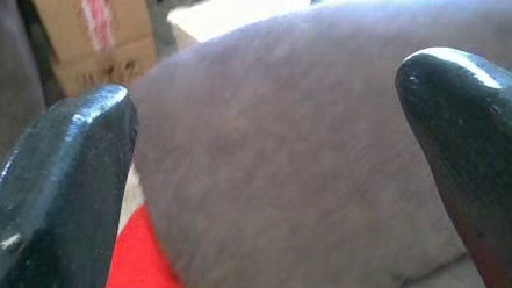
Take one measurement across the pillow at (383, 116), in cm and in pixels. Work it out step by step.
Real size ≈ 24.6 cm
Edge pixels: (354, 4), (424, 275)
Size in the image = √((424 − 354)² + (275 − 4)²) = 280 px
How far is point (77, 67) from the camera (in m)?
1.061
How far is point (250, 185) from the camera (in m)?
0.341
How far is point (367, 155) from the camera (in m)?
0.353
